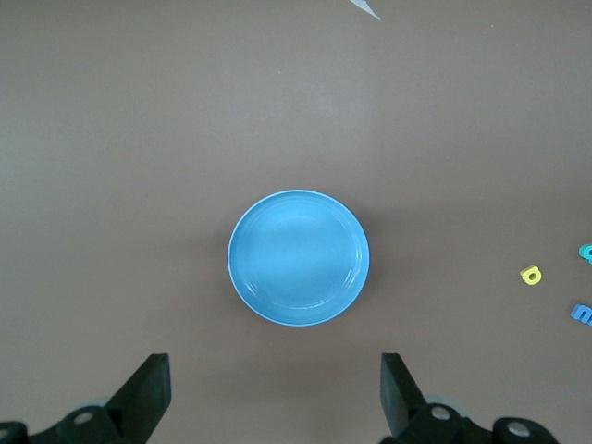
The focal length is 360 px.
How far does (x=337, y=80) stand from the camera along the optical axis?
48.0 centimetres

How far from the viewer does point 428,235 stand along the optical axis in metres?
0.516

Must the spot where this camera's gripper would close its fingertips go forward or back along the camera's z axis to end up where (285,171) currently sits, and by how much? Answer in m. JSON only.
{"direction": "forward", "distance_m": 0.337}

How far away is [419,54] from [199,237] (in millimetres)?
393

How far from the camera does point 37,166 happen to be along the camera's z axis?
1.646ft

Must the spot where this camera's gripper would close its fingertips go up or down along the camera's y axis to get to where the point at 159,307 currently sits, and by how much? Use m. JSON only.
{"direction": "down", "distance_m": 0.061}

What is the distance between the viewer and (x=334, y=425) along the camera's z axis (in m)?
0.570

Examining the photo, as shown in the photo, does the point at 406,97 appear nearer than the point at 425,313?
Yes

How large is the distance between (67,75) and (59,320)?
357mm

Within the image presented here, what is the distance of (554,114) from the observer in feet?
1.594

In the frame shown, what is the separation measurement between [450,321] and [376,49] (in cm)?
40.4

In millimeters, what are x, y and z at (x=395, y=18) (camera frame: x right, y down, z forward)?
(127, -271, 466)

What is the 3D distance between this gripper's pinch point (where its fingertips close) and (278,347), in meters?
0.404

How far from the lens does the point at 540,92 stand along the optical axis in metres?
0.481

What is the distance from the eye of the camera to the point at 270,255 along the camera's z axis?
517 millimetres

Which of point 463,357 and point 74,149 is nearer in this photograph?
point 74,149

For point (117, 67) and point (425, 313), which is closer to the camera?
point (117, 67)

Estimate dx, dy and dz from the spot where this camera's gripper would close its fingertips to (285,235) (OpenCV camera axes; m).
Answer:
(-0.009, -0.049, 0.348)

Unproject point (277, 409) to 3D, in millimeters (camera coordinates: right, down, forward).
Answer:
(-35, 291, 567)

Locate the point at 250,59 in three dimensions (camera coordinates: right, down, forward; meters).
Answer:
(-0.065, -0.222, 0.475)

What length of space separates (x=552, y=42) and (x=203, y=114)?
18.70 inches

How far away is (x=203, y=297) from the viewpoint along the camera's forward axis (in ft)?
1.753

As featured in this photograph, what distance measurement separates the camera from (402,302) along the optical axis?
1.751ft

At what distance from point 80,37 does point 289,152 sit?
31.4 centimetres

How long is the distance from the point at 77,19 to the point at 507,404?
838 millimetres
